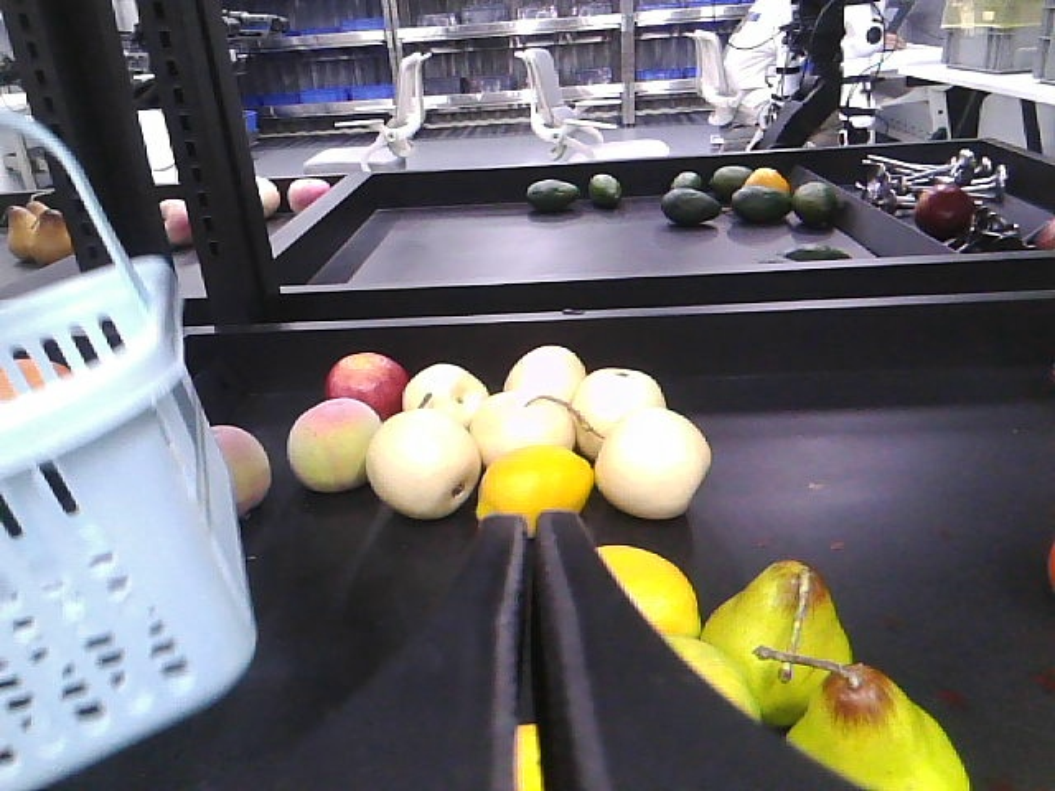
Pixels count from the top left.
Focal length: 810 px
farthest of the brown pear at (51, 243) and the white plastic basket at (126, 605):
The brown pear
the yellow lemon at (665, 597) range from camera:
45 cm
